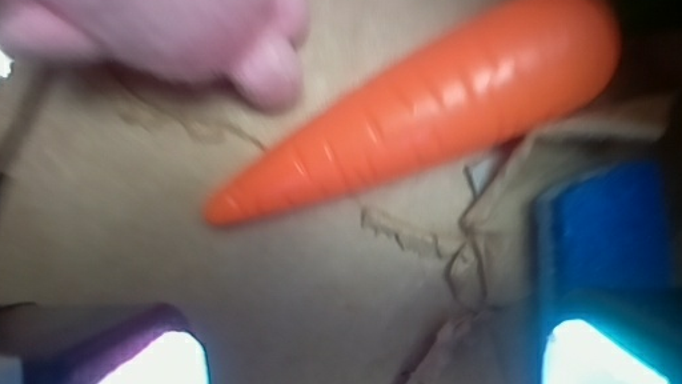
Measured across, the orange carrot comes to 2 centimetres.
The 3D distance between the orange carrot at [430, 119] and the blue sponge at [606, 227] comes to 5 centimetres.
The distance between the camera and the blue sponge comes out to 10 centimetres.
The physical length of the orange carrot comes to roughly 10 centimetres.
